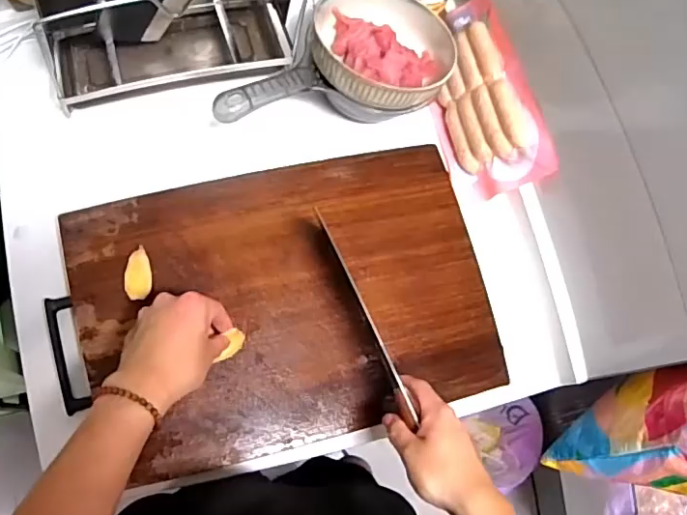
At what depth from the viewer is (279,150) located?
67.4 cm

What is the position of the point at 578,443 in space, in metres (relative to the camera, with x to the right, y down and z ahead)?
(0.292, 0.216, 0.662)

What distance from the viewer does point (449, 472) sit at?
0.465 metres

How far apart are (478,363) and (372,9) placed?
1.409ft

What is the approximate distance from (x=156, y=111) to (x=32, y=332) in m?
0.293

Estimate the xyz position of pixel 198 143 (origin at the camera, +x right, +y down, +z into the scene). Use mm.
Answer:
(-160, -131, 654)

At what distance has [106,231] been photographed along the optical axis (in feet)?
1.930

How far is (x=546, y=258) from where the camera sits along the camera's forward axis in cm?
70.0

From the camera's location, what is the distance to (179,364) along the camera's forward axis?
468 mm

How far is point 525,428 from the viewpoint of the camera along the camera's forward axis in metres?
1.362

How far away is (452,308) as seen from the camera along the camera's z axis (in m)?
0.667

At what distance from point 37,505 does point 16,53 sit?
555mm

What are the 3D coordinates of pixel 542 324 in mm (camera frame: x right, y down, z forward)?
(247, 77, 705)

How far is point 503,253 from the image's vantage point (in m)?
0.729

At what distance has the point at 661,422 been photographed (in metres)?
0.524

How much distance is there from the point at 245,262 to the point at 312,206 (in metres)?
0.097
